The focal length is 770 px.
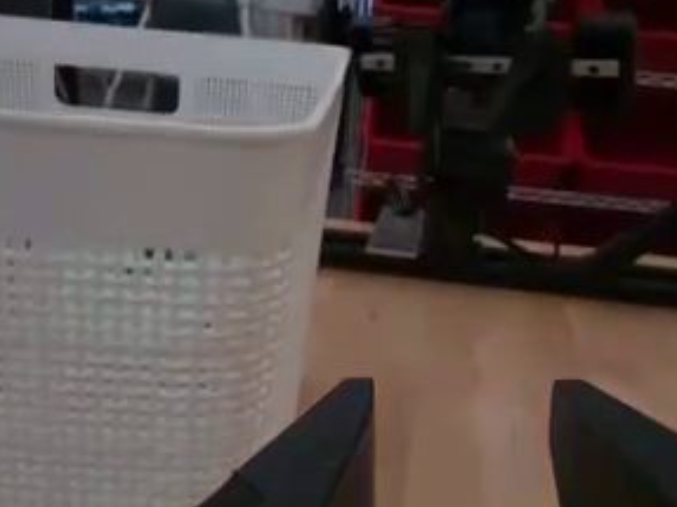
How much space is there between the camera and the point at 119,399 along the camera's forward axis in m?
0.16

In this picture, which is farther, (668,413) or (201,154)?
(668,413)

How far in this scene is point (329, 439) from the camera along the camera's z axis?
8.4 centimetres

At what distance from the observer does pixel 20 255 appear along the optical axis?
0.501 feet

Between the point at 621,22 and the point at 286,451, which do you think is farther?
the point at 621,22

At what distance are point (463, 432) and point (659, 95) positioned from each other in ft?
5.36

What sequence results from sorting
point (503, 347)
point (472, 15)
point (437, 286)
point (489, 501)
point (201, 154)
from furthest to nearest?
point (437, 286) → point (503, 347) → point (472, 15) → point (489, 501) → point (201, 154)

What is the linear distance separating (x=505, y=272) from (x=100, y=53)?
0.41 m

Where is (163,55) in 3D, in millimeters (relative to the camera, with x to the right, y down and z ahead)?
(-109, -125, 498)

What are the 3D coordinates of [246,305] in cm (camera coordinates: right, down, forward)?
(-1.9, 1.1, 15.9)

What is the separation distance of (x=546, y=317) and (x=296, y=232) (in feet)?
1.72

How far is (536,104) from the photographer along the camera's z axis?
46.2cm

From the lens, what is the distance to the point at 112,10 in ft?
14.14

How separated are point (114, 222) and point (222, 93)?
0.36 meters

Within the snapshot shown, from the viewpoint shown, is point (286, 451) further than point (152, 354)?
No

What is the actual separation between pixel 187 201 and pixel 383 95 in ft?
1.31

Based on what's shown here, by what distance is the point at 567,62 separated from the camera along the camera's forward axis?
1.515 feet

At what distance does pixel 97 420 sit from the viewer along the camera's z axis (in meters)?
0.17

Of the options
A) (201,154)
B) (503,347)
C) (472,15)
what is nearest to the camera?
(201,154)

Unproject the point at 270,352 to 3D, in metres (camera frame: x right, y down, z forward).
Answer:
(-0.015, 0.022, 0.171)

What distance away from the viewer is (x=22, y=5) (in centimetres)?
358.3

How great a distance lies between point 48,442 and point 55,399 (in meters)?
0.01

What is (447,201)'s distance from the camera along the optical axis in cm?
72.5
